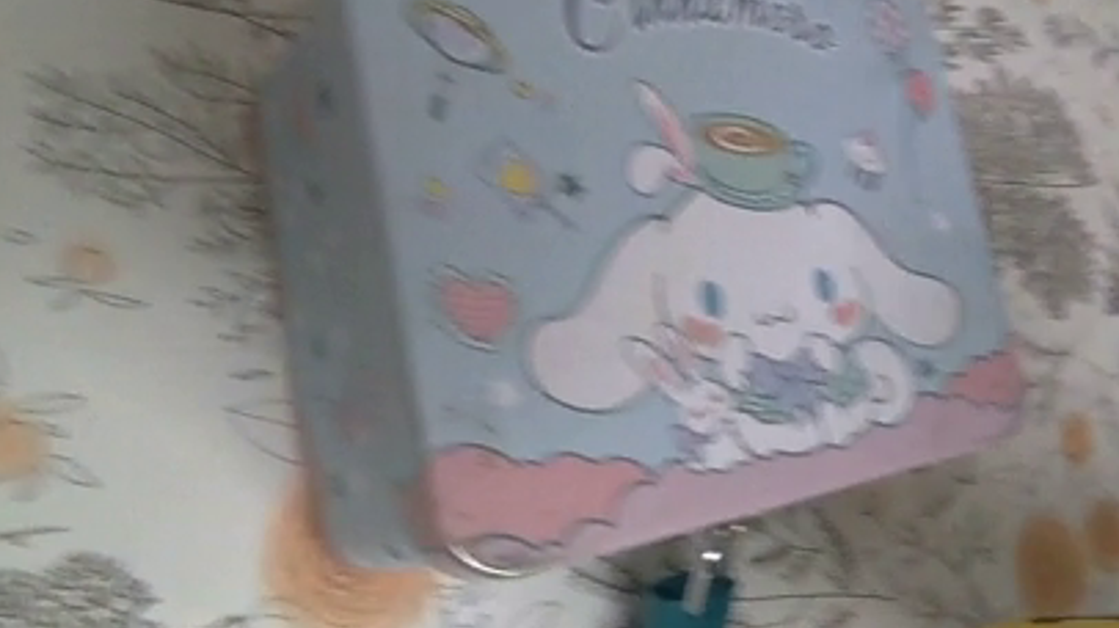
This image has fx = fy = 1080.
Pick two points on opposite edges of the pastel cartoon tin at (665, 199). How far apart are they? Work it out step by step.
True size ≈ 18.1 cm
Opposite edges: (285, 289), (958, 130)
Size in pixels = √((958 − 285)² + (289 − 130)²) = 692 px
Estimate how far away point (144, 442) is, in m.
0.23
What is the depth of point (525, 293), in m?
0.21
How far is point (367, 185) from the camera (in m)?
0.20
